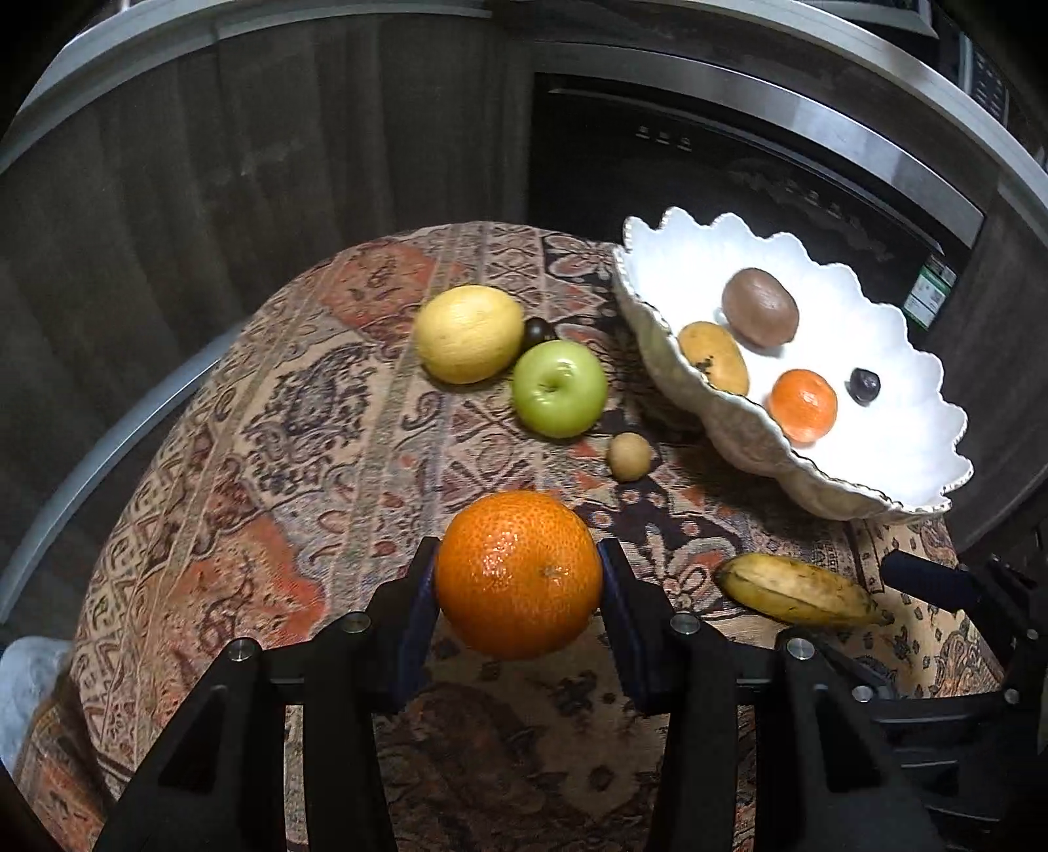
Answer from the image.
Q1. What does the lemon at (469, 333) measure across in inches? Just the number.
A1. 2.5

Q2. Which has the larger depth value, the kiwi at (760, 307) or the apple at (559, 388)?
A2. kiwi

Q3. What's the 3D distance the lemon at (469, 333) to the small round tan fruit at (629, 456) in inches? Just the number.
A3. 3.9

Q4. how far between the mandarin at (803, 405) and the kiwi at (760, 307)
Measure in inches. Just the number.
A4. 3.5

Q5. Distance between the apple at (559, 388) and the cloth at (262, 426) please
Measure in inches. Just the number.
A5. 6.7

Q6. For a two-finger grasp, how wide is the apple at (559, 388) in inches? Just the number.
A6. 1.8

